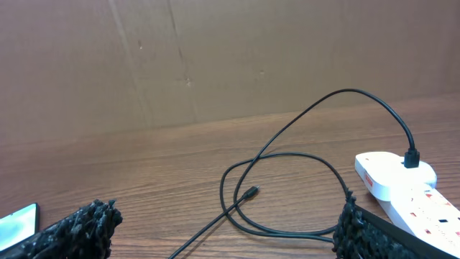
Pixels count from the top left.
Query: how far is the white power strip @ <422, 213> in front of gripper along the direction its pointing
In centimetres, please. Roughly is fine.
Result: 12 cm
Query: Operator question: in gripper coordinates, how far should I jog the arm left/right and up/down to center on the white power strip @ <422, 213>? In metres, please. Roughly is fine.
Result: right: 0.21 m / down: 0.12 m
